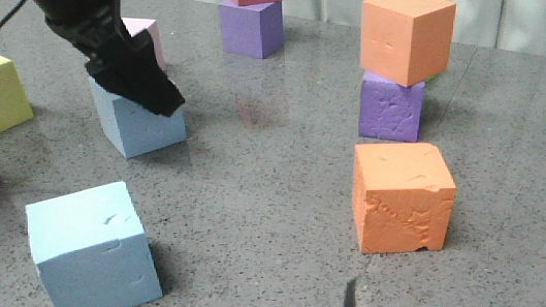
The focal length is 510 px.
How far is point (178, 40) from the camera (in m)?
0.701
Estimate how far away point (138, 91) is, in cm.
42.9
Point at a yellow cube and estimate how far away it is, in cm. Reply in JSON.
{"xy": [14, 106], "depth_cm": 50.9}
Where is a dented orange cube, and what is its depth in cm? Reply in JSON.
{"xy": [407, 24], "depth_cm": 43.3}
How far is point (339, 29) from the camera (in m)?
0.749
